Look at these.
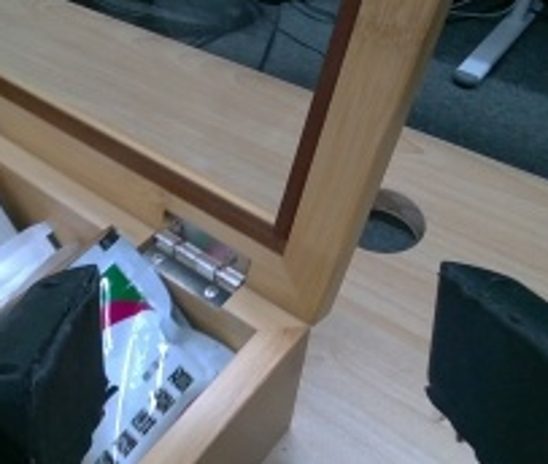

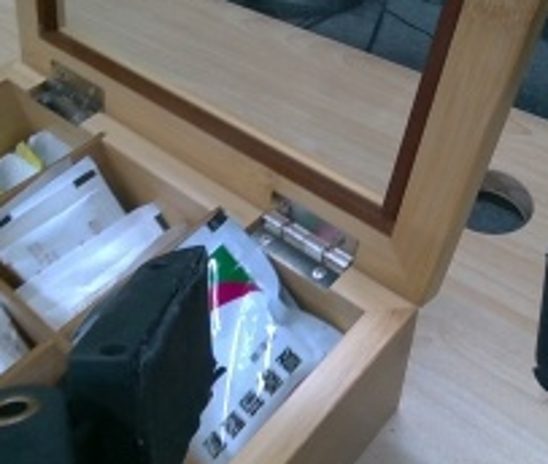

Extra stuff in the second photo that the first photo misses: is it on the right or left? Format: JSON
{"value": "left"}
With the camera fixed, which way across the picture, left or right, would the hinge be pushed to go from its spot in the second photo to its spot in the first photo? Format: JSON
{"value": "left"}
